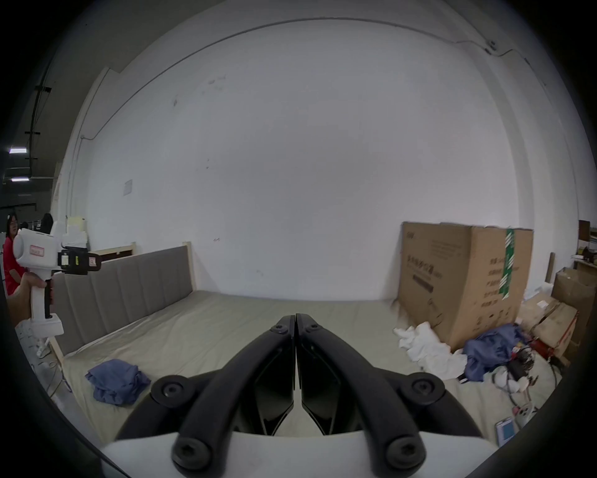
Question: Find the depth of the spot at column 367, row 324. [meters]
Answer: 0.758 m

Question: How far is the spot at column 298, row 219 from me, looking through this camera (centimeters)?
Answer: 107.8 cm

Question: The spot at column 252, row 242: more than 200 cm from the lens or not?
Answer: No

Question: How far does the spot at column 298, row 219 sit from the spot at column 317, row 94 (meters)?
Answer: 0.916 m

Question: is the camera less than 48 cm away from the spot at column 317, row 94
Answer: No

